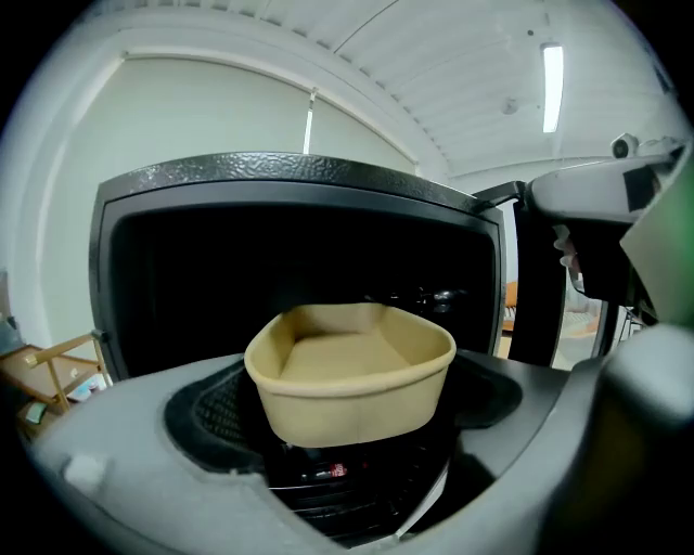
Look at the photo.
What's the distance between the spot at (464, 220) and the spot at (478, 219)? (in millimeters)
24 mm.
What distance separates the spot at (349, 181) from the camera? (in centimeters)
9 cm.
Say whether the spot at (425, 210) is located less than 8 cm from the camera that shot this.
No.
